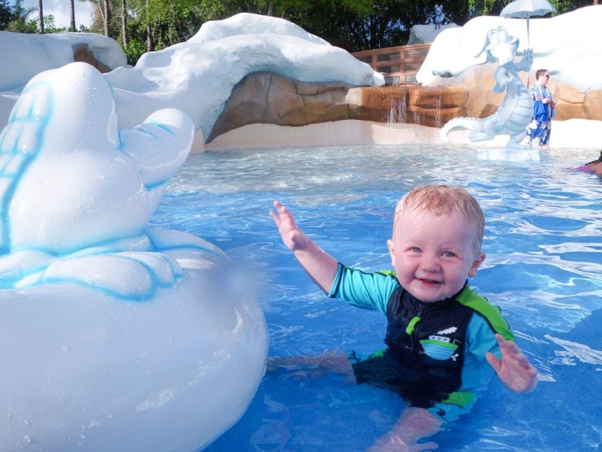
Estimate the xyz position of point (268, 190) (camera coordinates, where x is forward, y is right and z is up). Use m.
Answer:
(6.25, -0.33, 0.37)

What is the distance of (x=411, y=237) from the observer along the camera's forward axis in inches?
67.7

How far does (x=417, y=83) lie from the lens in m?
15.2

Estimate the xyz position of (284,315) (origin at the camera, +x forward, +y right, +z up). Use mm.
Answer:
(2830, -78, -416)

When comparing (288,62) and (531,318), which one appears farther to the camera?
(288,62)

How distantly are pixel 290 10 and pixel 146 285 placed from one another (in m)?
22.4

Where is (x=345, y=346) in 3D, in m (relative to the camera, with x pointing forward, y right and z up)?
(2.47, 0.18, -0.49)

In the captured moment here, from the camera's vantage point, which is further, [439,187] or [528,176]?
[528,176]

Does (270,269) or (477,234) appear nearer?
(477,234)

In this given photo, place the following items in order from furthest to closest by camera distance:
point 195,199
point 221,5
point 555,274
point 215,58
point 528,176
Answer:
point 221,5
point 215,58
point 528,176
point 195,199
point 555,274

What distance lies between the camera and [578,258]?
363 centimetres

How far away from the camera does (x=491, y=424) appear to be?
1813 mm

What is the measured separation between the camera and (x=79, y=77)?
1730 millimetres

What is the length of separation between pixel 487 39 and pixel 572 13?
6016 mm

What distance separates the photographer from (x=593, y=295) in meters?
2.98

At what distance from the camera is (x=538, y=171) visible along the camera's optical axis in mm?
7375

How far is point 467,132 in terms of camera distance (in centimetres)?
1280

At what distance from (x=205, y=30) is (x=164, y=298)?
1250cm

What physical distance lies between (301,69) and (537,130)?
17.4ft

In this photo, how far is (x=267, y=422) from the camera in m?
1.83

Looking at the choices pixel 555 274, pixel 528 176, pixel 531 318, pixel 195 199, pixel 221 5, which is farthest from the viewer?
pixel 221 5

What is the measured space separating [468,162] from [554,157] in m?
1.57

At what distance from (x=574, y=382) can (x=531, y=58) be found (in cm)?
806
